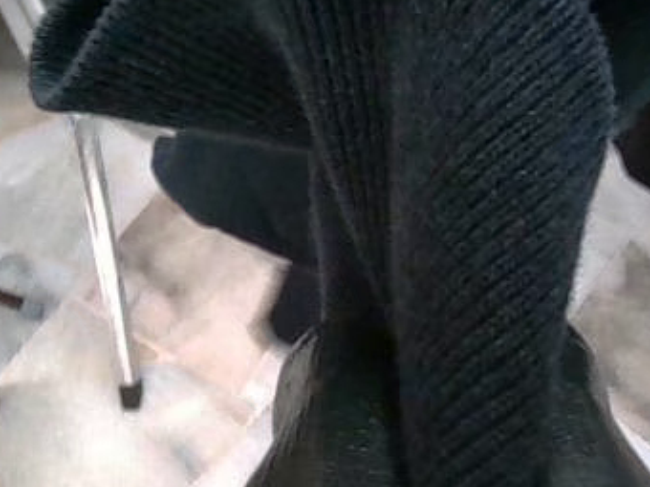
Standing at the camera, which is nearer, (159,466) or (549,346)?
(549,346)

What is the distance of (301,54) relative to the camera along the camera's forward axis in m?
0.066

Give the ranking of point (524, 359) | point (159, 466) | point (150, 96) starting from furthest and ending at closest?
point (159, 466), point (150, 96), point (524, 359)

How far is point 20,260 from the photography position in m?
1.108

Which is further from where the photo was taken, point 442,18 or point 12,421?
point 12,421

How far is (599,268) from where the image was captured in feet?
3.266

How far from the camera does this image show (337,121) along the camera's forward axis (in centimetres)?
6.8

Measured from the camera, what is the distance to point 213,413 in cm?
91.0

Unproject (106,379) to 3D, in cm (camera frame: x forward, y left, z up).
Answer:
(96.1, 26.7, -16.8)

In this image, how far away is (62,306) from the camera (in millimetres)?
1047

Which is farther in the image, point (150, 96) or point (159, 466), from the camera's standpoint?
point (159, 466)

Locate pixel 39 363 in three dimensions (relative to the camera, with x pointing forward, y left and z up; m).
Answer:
(0.988, 0.357, -0.153)

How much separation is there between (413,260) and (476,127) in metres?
0.011

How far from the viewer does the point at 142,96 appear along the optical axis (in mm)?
78

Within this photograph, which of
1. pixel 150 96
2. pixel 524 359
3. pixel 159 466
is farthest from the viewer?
pixel 159 466

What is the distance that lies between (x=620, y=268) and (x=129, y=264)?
0.661 meters

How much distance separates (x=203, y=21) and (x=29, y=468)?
93.0 cm

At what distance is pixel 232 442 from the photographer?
0.883m

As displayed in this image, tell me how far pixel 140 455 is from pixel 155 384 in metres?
0.093

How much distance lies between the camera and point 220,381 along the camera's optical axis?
3.080 ft

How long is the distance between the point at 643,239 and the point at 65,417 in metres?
0.773

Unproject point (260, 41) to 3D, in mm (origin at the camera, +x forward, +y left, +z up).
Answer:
(71, 6, 18)

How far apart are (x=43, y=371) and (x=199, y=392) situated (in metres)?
0.208
